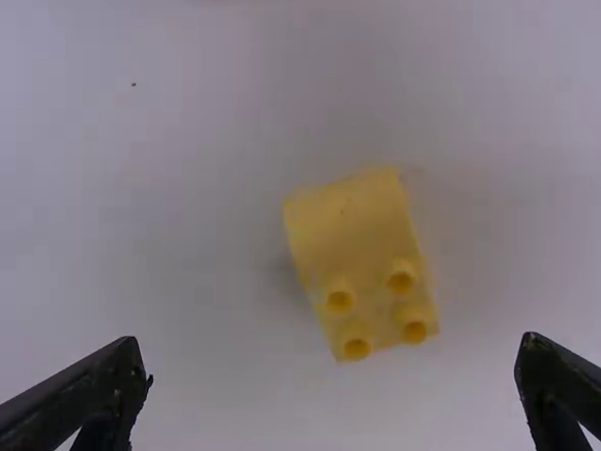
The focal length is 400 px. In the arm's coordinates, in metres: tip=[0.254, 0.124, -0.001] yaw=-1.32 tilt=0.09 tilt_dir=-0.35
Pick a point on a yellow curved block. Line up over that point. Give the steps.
Yellow curved block: at (352, 227)
Spot straight below the gripper: (328, 326)
Offset right in the picture ≈ 0.007 m
Offset up in the picture ≈ 0.026 m
Picture right, in the arm's axes = (cos(yaw), sin(yaw)) = (cos(-1.32), sin(-1.32)) = (0.248, -0.969)
Picture up, in the arm's axes = (-sin(yaw), cos(yaw)) = (0.969, 0.248)
Move = offset right × picture right + offset up × picture up = 0.007 × (0.248, -0.969) + 0.026 × (0.969, 0.248) = (0.027, 0.000) m
Target = tip + move = (0.254, 0.124) + (0.027, 0.000) = (0.281, 0.124) m
Distance to move = √(0.027² + 0.000²) = 0.027 m
Lined up before the move (within 0.02 m)? 0.027 ≥ 0.02, so no
